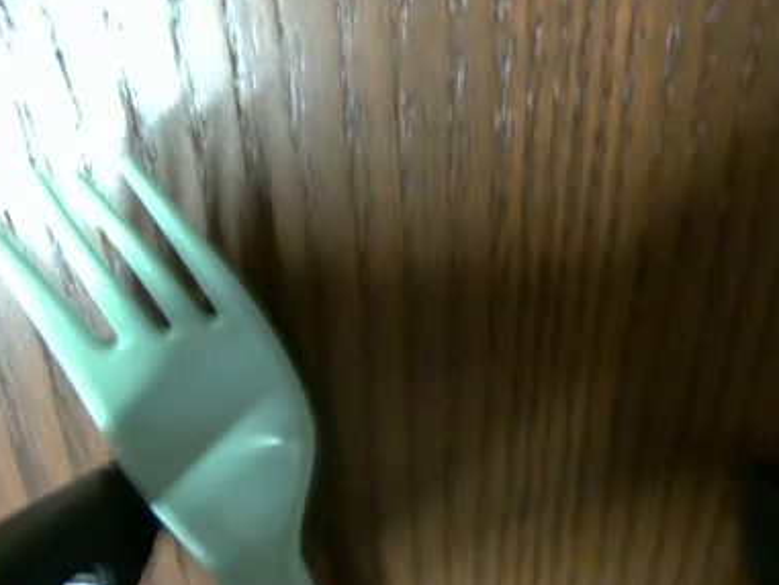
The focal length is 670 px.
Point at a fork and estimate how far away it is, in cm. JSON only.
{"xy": [187, 385], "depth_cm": 8.0}
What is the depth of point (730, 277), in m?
0.078
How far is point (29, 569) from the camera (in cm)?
6.8
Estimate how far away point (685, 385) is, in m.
0.085
